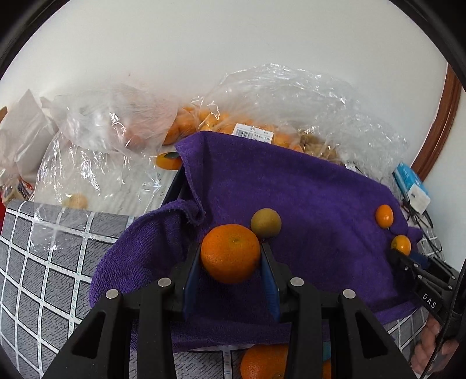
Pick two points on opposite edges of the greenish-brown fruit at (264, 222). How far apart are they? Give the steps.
True span ~ 2.6 cm
Opposite edges: (261, 209), (269, 237)
Span in pixels = sqrt((269 - 261)**2 + (237 - 209)**2) = 29 px
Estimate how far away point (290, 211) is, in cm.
18.8
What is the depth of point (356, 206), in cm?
21.8
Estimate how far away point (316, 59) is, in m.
0.224
